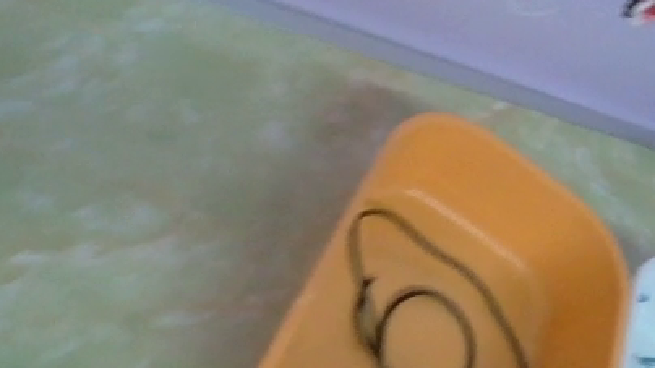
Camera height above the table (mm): 298
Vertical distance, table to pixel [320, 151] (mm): 0
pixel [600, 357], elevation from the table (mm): 57
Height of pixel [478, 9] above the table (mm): 36
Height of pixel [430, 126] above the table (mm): 62
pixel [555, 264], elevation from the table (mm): 28
